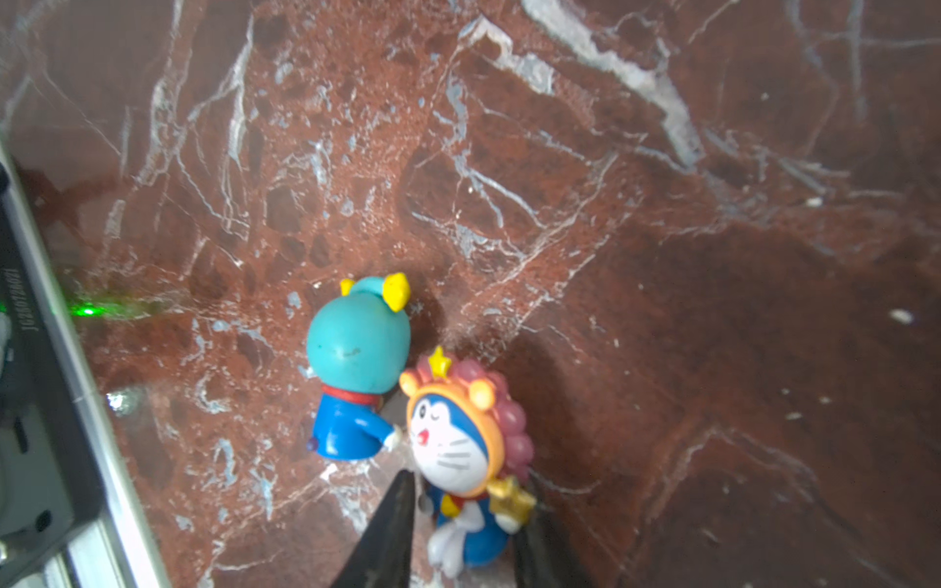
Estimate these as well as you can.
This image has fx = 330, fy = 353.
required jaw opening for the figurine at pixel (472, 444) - 1 inch.
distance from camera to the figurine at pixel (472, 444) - 3 inches.
